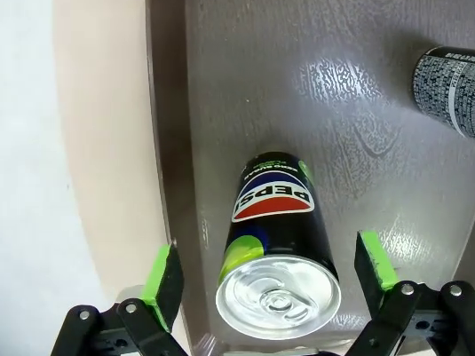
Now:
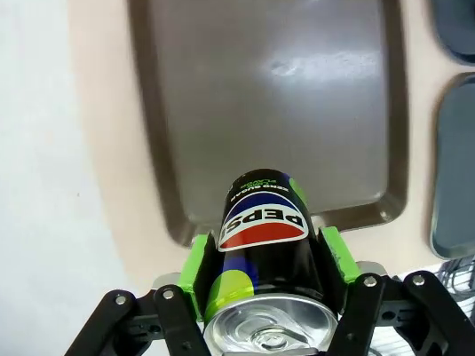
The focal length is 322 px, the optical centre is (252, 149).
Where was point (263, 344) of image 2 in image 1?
moved
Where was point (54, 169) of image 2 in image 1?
[48, 257]
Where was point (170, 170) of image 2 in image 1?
[200, 297]
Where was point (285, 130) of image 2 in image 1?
[352, 273]
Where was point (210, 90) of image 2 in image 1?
hidden
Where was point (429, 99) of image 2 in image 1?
out of view
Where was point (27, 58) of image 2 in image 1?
[4, 119]
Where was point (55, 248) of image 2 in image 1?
[50, 321]
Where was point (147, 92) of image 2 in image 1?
[181, 220]
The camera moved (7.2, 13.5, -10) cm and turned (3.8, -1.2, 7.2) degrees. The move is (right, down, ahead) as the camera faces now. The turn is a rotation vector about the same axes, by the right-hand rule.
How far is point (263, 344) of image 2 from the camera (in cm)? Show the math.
In image 1: it moved, so can't triangulate
Depth ≈ 10.1 cm
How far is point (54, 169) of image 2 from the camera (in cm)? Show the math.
In image 1: (48, 257)
Lens distortion: too large to triangulate
Depth ≈ 37.9 cm
